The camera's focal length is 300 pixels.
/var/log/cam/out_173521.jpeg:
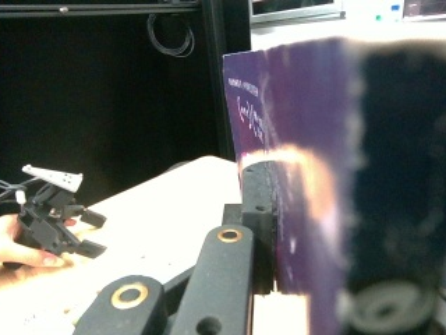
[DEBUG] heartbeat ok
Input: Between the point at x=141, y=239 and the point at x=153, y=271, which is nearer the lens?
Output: point at x=153, y=271
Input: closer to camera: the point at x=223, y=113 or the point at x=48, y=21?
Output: point at x=48, y=21
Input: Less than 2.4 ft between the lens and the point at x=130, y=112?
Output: no
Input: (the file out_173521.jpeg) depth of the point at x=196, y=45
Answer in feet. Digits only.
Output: 5.6
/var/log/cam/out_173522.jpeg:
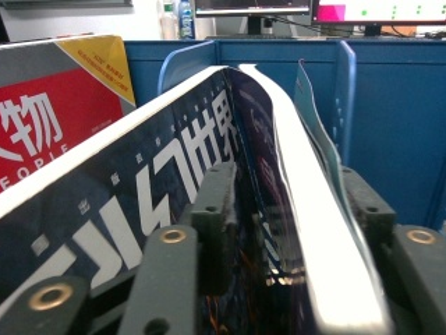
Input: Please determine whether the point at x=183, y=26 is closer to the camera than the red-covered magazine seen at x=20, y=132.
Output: no
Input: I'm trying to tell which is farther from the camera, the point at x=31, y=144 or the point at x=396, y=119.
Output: point at x=396, y=119
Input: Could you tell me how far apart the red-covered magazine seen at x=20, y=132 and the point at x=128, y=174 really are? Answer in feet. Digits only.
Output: 0.3
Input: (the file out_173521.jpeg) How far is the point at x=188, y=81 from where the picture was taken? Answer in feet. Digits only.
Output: 5.9
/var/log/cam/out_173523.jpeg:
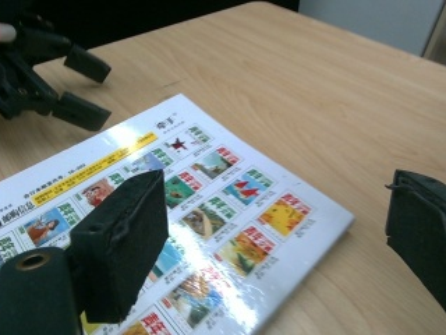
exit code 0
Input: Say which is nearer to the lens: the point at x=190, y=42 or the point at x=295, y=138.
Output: point at x=295, y=138
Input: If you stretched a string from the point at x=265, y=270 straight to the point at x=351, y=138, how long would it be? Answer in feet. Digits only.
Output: 0.5
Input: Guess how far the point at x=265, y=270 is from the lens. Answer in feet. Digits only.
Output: 0.5
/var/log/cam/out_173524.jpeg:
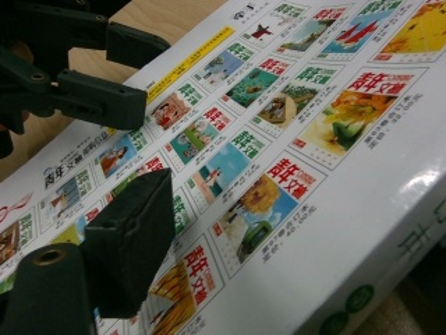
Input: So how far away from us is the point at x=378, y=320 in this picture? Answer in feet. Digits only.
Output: 0.3
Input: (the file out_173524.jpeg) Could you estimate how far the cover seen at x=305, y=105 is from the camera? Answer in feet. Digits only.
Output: 0.4
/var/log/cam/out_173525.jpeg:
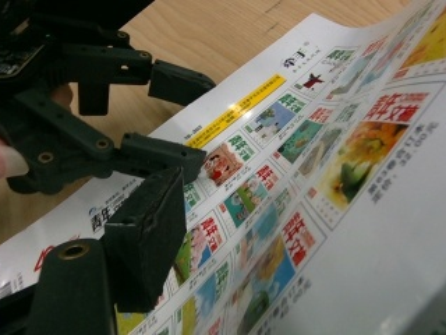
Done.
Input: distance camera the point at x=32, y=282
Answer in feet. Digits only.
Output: 0.7
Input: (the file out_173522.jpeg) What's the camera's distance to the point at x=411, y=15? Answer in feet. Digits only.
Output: 4.2
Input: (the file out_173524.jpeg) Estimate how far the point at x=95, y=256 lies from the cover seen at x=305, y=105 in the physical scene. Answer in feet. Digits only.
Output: 0.3
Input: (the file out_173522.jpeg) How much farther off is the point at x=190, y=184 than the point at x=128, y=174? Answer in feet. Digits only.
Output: 0.1
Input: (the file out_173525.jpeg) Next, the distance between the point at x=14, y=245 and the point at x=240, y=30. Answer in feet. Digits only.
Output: 0.8
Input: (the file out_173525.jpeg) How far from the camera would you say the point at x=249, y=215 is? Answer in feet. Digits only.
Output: 0.5
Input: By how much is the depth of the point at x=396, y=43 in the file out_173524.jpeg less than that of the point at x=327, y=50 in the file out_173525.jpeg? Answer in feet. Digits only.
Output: 0.3
